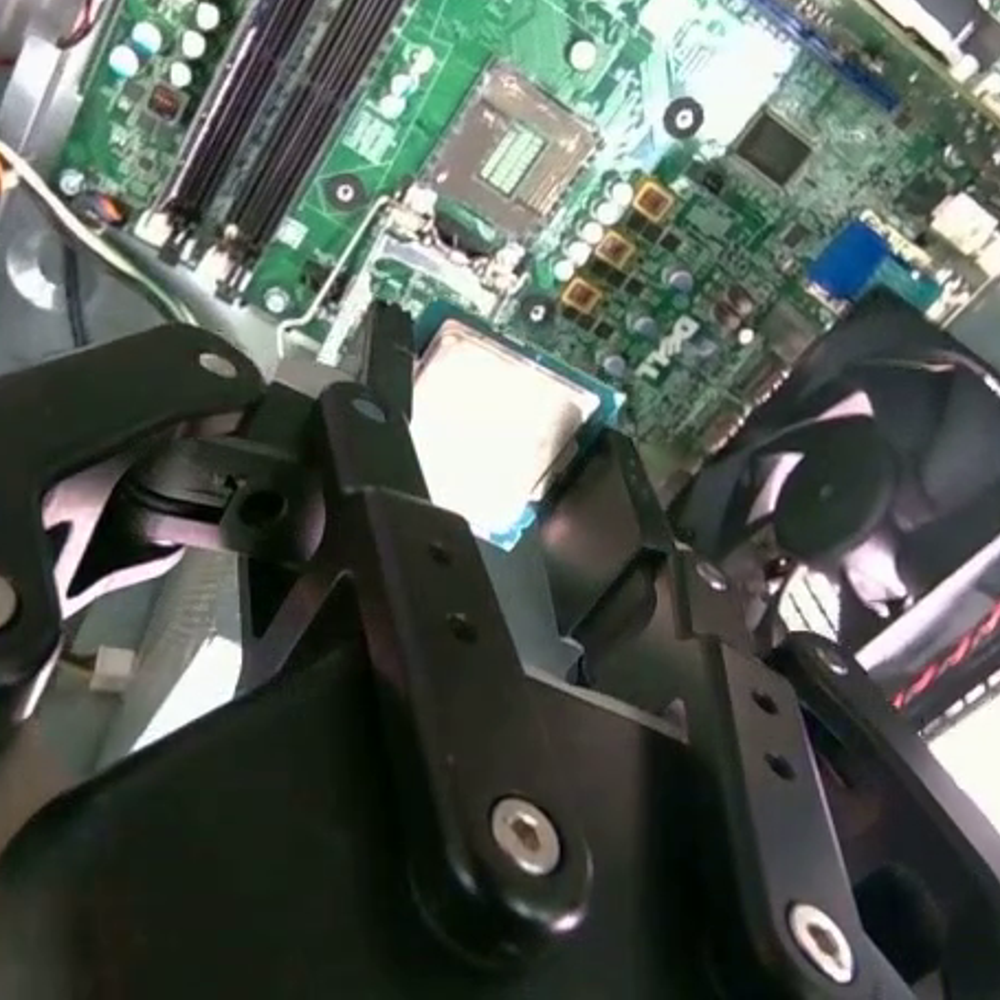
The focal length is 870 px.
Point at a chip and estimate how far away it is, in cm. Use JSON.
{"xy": [768, 143], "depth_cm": 26.6}
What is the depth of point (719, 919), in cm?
7.2
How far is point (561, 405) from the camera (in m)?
0.152
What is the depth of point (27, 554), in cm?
7.1
